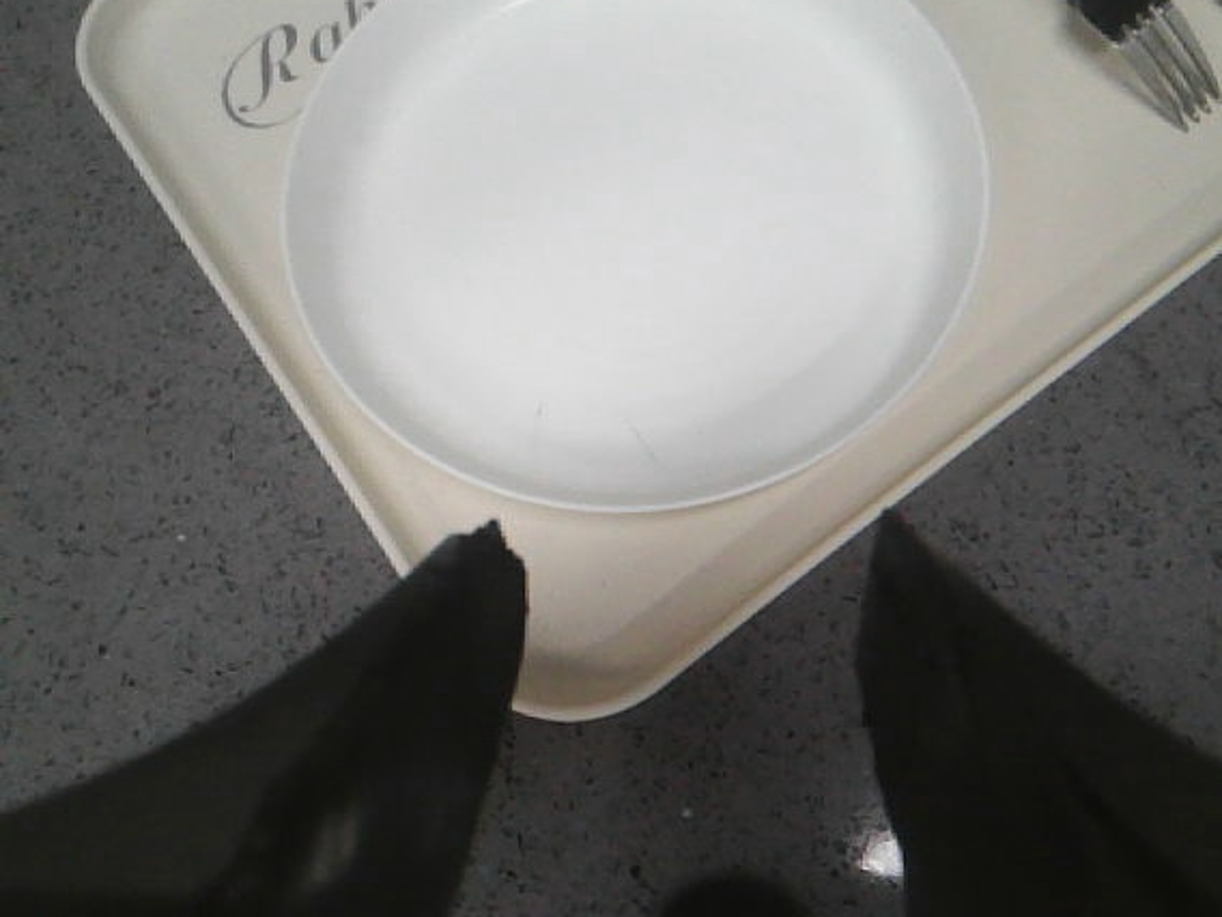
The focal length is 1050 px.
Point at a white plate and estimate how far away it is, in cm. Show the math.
Position in the image: (637, 175)
Edge pixels: (287, 205), (986, 205)
Apparent size = 986 − 287 = 699 px
True size ≈ 18.4 cm
Distance from the camera = focal length × true size ÷ apparent size = 1050 × 18.4 ÷ 699 = 27.6 cm
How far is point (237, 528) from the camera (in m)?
0.268
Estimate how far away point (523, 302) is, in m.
0.285
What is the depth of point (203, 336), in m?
0.289
